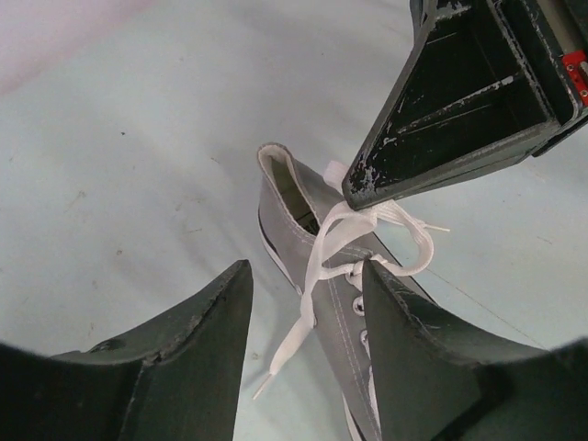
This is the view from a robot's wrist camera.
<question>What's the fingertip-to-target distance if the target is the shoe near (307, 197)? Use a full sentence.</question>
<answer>The Euclidean distance from the gripper fingertips to the shoe near (307, 197) is 3.8 in.</answer>
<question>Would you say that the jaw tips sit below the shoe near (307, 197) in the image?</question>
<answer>Yes.</answer>
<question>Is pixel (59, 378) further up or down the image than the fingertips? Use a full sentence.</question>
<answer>Pixel (59, 378) is further down in the image.</answer>
